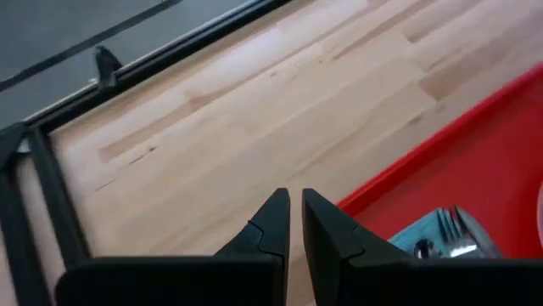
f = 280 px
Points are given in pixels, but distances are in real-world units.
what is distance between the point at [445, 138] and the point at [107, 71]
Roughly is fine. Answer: 0.48 m
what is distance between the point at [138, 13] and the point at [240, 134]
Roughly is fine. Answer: 1.83 m
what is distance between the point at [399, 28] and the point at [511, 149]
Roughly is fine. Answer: 0.23 m
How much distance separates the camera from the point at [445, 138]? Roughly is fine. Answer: 0.34 m
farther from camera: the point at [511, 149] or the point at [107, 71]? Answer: The point at [107, 71]
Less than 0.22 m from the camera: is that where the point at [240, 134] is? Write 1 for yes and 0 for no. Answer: 0
